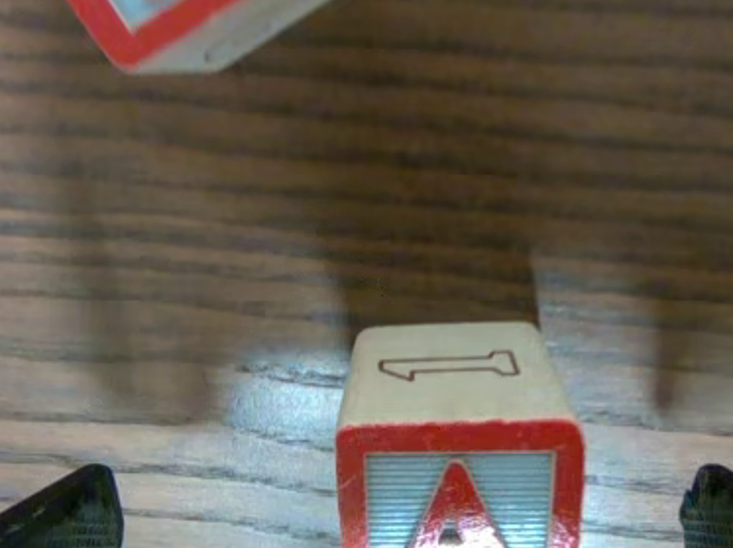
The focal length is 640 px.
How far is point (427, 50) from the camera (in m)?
0.090
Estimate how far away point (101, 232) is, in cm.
9.9
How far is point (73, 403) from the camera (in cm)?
10.9
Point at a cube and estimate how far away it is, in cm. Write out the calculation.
Position in the image: (458, 442)
Edges: (337, 472), (582, 472)
Span in pixels = 582 − 337 = 245 px
Physical span ≈ 2.9 cm
Depth = focal length × physical span ÷ span in pixels = 640 × 2.9 ÷ 245 = 7.6 cm
